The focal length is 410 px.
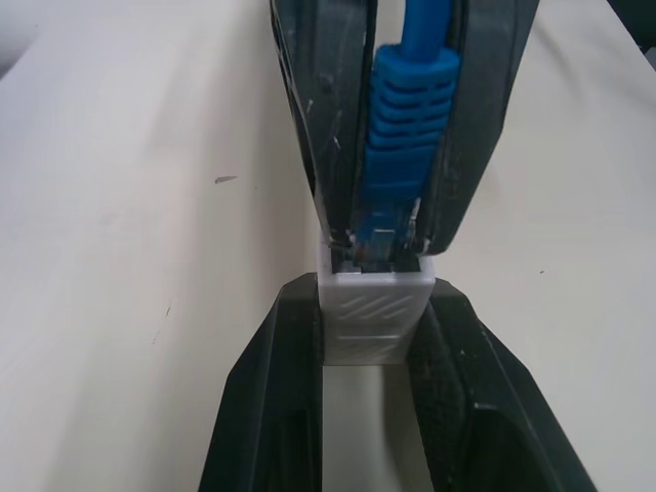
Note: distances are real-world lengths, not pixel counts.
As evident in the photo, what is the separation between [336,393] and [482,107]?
64mm

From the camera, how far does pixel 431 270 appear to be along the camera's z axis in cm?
7.0

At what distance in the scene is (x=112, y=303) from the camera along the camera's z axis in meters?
0.10

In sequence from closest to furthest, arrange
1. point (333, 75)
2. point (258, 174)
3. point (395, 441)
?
point (333, 75)
point (395, 441)
point (258, 174)

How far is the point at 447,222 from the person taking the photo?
60mm

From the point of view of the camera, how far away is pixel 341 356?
3.43 inches

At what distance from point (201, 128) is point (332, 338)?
101 mm

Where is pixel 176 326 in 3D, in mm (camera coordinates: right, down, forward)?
(-38, 20, 101)

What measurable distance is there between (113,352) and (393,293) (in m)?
0.07

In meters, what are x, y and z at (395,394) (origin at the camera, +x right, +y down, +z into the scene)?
(0.014, 0.032, 0.087)

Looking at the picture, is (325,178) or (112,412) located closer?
(325,178)

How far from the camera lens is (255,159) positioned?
0.14 meters

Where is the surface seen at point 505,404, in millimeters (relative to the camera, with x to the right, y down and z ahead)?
(26, 23, 58)

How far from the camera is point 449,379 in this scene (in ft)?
0.21

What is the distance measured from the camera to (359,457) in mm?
80

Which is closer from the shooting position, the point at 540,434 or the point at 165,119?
the point at 540,434

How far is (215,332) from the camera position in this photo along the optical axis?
10.0 cm

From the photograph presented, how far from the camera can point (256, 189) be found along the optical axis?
12.8cm

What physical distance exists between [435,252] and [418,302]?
13 millimetres

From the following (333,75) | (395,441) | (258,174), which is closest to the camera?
(333,75)

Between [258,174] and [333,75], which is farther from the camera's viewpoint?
[258,174]

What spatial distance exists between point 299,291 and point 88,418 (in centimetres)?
5.6

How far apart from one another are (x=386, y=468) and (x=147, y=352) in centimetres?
6.1
